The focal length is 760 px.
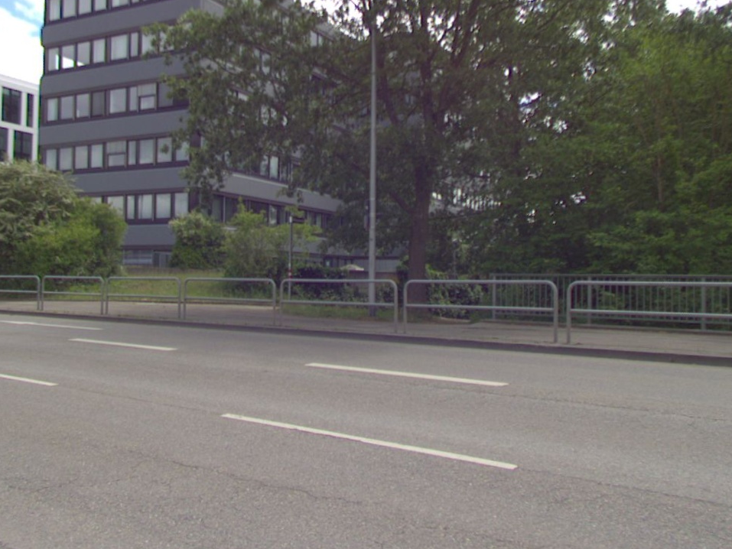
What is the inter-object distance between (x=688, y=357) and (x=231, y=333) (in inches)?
350

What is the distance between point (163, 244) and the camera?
147ft

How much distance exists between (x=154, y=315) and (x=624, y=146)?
41.9ft

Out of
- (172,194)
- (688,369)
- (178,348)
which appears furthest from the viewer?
(172,194)

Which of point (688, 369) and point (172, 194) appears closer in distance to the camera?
point (688, 369)

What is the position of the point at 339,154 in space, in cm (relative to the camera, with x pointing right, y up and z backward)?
(-76, 327, -2123)

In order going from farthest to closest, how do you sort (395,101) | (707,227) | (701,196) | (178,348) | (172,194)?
(172,194), (395,101), (701,196), (707,227), (178,348)

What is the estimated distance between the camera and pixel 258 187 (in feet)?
164

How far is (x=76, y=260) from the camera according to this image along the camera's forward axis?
27765 millimetres

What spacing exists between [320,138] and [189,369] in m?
11.3

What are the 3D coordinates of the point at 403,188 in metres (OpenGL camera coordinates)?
(1.16, 2.69, -24.77)

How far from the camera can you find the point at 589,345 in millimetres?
12726

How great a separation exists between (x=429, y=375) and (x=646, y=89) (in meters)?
16.3

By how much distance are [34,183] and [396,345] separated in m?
21.8

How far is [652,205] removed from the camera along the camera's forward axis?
19153mm

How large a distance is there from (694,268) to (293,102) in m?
10.7

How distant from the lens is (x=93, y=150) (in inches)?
1886

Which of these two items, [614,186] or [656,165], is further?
[614,186]

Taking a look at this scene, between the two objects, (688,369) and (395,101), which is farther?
(395,101)

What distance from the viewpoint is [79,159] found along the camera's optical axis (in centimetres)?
5257

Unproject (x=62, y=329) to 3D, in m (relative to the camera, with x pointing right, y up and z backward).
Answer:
(-6.94, -1.25, -16.86)

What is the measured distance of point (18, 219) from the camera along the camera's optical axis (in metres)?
29.1

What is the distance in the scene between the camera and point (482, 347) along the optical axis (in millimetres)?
13185
